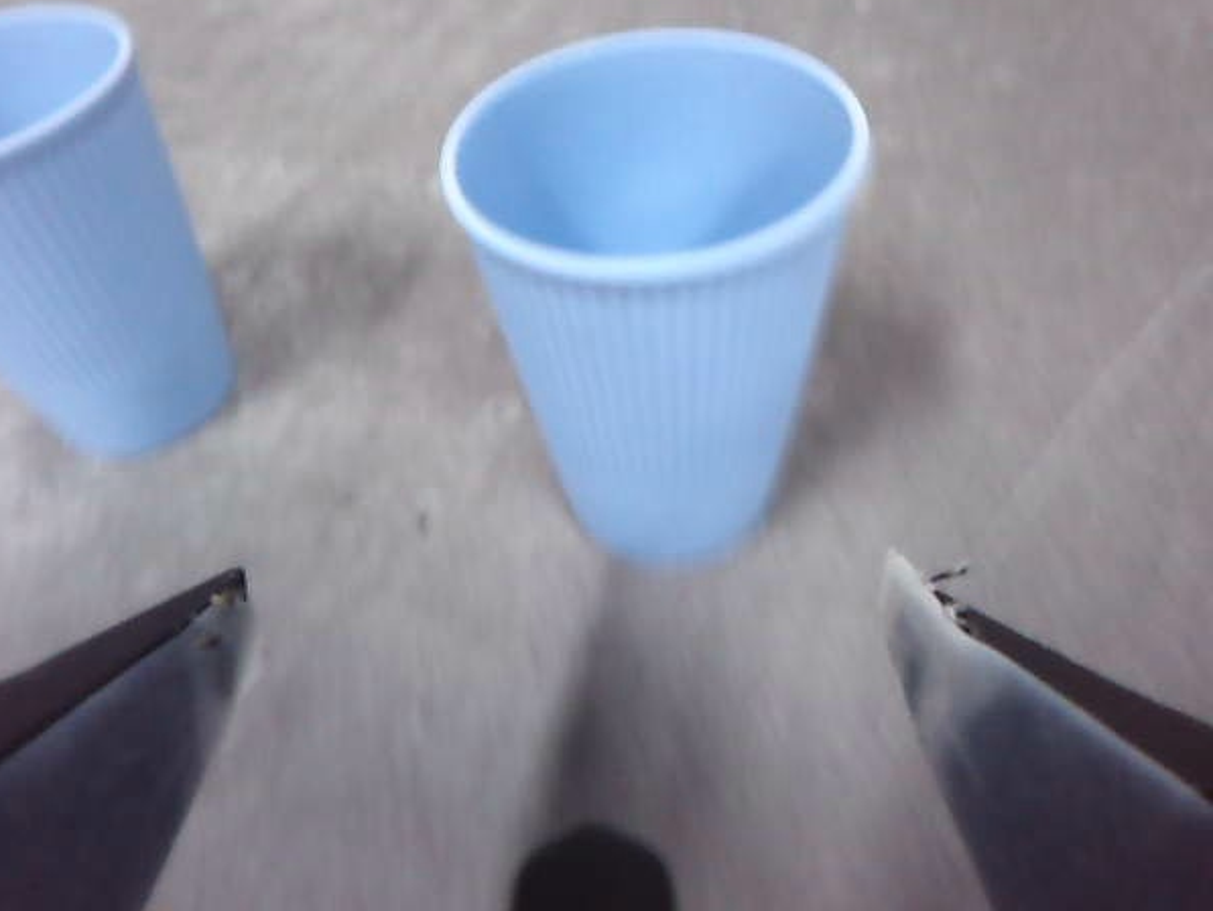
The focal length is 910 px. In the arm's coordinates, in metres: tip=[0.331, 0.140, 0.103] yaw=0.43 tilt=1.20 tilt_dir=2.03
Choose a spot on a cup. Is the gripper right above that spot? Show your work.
Cup: pixel (651, 184)
Going straight down, the gripper lands at: (603, 850)
Offset right in the picture ≈ 0.018 m
Offset up in the picture ≈ 0.123 m
Picture right, in the arm's axes = (cos(yaw), sin(yaw)) = (cos(0.43), sin(0.43)) = (0.909, 0.417)
Picture up, in the arm's axes = (-sin(yaw), cos(yaw)) = (-0.417, 0.909)
Move = offset right × picture right + offset up × picture up = 0.018 × (0.909, 0.417) + 0.123 × (-0.417, 0.909) = (-0.035, 0.119) m
Target = tip + move = (0.331, 0.140) + (-0.035, 0.119) = (0.296, 0.259) m
Length of the move = √((-0.035)² + 0.119²) = 0.124 m
Lined up (within 0.02 m)? 0.124 ≥ 0.02, so no
